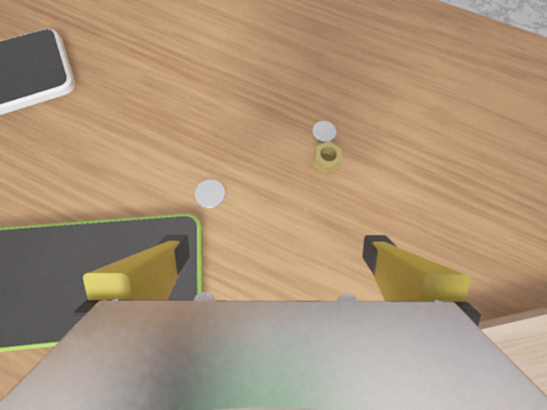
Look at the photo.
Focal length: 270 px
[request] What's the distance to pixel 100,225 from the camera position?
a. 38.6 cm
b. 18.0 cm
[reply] b. 18.0 cm
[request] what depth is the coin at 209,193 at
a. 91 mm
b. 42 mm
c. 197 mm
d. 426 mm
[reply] c. 197 mm
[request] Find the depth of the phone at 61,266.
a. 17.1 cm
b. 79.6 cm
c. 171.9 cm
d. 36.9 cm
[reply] a. 17.1 cm
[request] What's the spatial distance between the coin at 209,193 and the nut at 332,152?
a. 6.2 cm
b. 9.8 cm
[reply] b. 9.8 cm
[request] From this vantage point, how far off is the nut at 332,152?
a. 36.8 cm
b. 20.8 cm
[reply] b. 20.8 cm
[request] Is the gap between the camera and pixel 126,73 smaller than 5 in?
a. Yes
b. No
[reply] b. No
